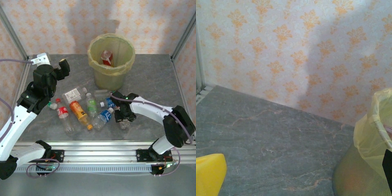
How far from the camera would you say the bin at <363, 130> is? approximately 13.0 inches
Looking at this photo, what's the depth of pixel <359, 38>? approximately 18.2 inches
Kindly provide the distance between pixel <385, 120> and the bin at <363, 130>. approximately 6.0 inches
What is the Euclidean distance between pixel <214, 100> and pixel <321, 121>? approximately 16.5 inches
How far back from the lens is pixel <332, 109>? approximately 25.4 inches
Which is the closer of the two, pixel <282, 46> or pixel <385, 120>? pixel <385, 120>
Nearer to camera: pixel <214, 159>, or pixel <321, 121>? pixel <214, 159>
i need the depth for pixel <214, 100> approximately 23.9 inches
